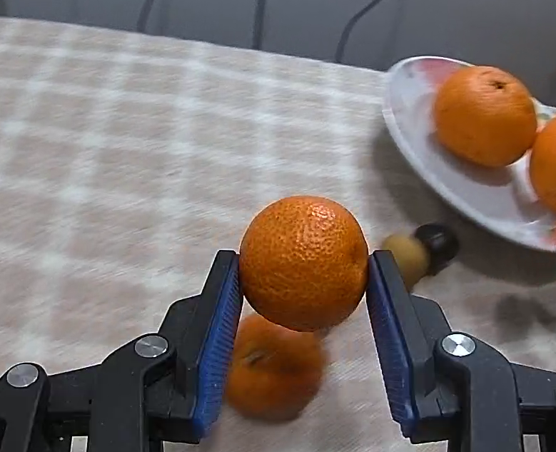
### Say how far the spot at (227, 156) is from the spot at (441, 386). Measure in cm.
roughly 18.3 cm

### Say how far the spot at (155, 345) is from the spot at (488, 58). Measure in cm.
roughly 59.5 cm

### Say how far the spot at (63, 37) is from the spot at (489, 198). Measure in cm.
roughly 31.0 cm

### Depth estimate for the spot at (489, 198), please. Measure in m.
roughly 0.259 m

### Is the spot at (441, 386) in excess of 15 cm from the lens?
nope

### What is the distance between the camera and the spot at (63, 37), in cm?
roughly 26.1 cm

